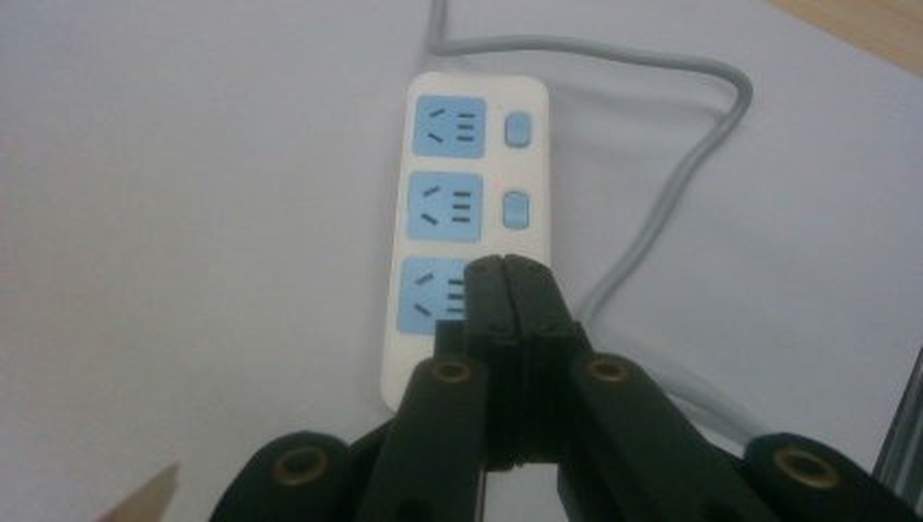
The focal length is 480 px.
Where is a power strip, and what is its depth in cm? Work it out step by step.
Location: (473, 192)
Edges: (395, 237), (549, 250)
Size in the image = sqrt((549 - 395)^2 + (250 - 237)^2) = 155 px
True size ≈ 7.0 cm
Distance = focal length * true size / size in the image = 480 * 7.0 / 155 = 21.7 cm
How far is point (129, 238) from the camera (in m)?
0.24
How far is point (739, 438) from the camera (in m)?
0.22
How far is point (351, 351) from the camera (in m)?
0.23
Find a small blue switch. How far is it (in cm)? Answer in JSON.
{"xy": [514, 201], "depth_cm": 21.9}
